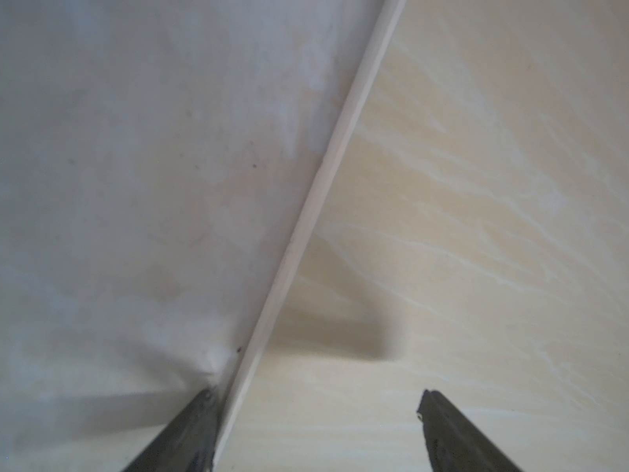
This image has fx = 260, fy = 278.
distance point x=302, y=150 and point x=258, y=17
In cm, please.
3.1

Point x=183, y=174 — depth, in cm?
7.0

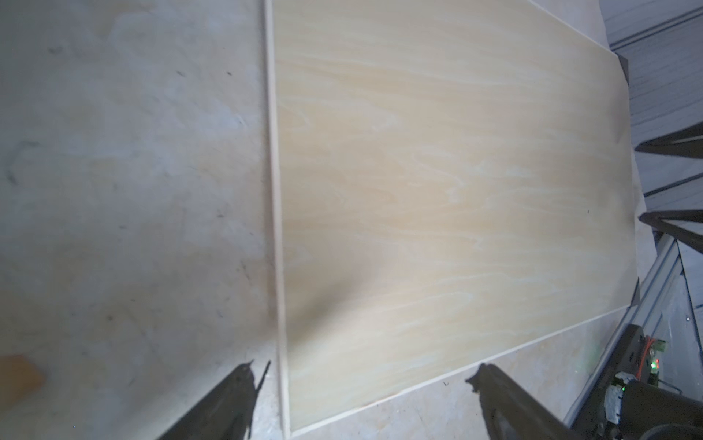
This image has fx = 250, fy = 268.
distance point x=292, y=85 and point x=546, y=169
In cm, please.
25.2

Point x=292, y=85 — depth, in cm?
13.6

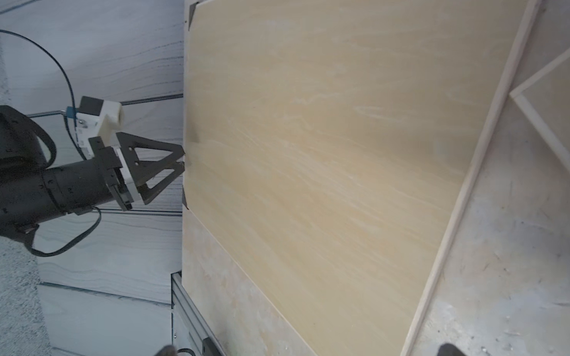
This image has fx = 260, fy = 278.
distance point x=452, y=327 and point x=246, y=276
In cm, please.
26.0

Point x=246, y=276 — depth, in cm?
34.6

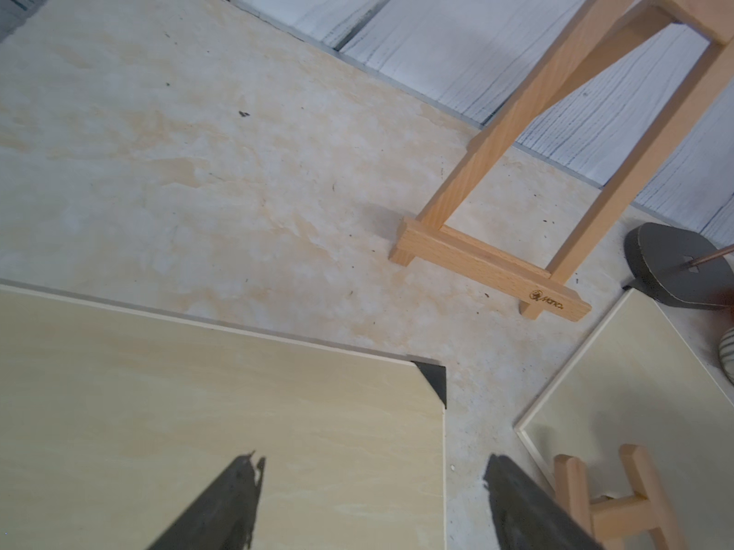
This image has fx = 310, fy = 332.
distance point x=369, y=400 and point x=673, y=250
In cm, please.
51.2

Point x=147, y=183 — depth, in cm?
24.7

